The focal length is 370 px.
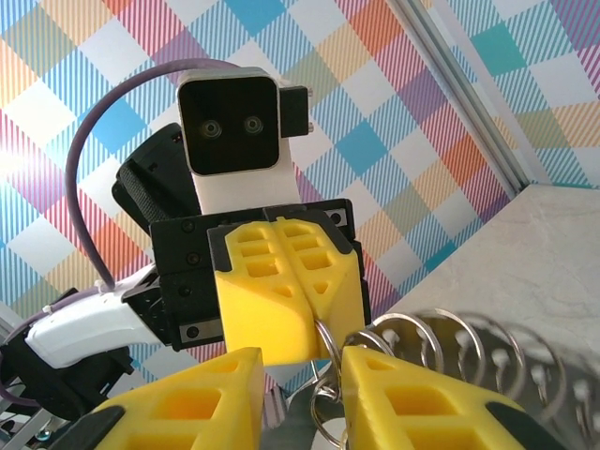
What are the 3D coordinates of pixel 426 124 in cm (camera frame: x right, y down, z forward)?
(28.5, -22.3, 80.2)

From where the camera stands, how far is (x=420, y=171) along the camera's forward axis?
32.22 inches

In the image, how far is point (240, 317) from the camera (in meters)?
0.12

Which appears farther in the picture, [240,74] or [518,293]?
[518,293]

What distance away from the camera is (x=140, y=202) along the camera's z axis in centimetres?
24.0

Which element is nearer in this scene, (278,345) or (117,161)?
(278,345)

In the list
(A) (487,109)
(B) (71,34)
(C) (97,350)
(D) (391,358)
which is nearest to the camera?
(D) (391,358)

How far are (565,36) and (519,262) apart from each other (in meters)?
0.36

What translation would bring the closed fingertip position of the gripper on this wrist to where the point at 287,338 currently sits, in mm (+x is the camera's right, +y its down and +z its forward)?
(-4, -3, 13)

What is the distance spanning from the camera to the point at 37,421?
2.553 ft

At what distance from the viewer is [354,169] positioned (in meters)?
0.79

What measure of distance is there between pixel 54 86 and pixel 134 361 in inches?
21.92

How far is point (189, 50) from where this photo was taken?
69.0cm

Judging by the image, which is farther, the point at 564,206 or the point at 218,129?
the point at 564,206

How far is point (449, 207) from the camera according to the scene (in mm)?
848

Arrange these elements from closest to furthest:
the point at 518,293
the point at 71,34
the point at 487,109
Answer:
the point at 518,293 → the point at 71,34 → the point at 487,109

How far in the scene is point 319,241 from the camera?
5.75 inches

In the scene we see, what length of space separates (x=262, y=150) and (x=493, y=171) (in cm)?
83.5

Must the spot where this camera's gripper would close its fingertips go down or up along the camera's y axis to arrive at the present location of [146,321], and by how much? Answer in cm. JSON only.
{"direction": "down", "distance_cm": 4.3}

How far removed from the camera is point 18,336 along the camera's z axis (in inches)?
14.84

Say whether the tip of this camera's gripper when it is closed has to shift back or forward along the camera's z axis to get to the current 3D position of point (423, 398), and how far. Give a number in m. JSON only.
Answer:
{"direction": "back", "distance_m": 0.021}

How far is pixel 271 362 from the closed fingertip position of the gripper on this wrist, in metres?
0.02

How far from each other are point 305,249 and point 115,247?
68.6 centimetres

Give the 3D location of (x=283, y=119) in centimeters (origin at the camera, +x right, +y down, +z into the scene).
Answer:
(-0.6, -4.9, 17.1)

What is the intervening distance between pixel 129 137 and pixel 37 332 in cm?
43.3

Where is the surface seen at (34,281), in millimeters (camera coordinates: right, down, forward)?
(-508, 108, 709)

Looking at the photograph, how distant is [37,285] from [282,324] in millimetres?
790
